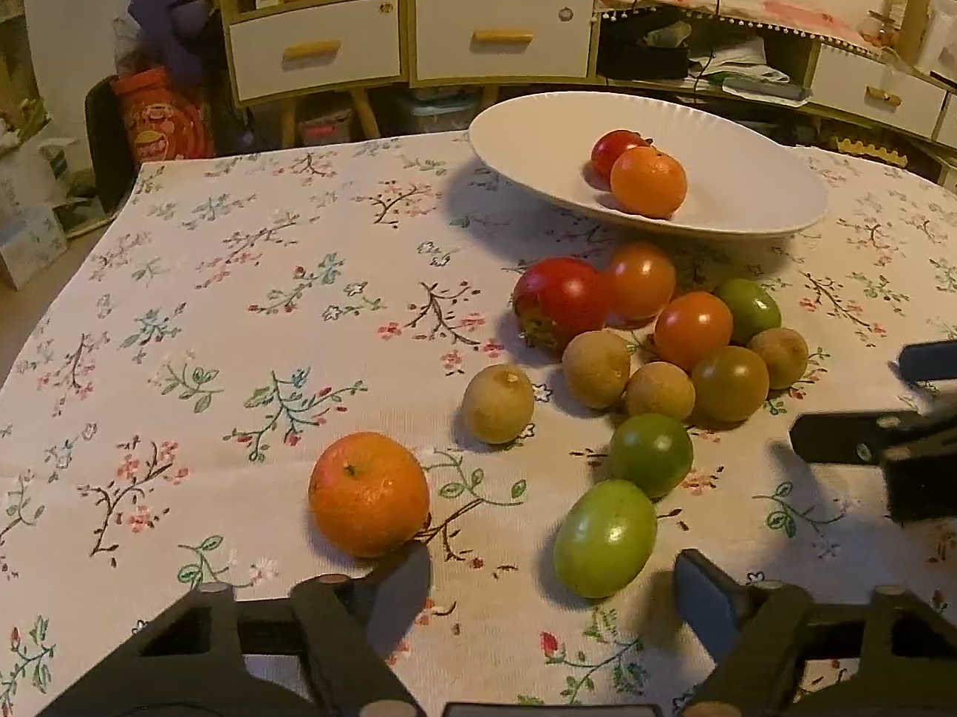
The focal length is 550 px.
Input: Suppose the image is mirrored top-to-bottom; is the orange at (x=369, y=488) then positioned lower in it than the red tomato at (x=558, y=301)?
a. yes b. no
Output: b
Input: Turn the image upside down: which of the green fruit at (x=607, y=534) or the red tomato at (x=558, y=301) would now appear lower?
a. the green fruit b. the red tomato
Output: b
Input: Before grasping, the arm should get the white plate at (x=751, y=187) into the image centre. Should the camera yaw right or left?
a. left b. right
Output: b
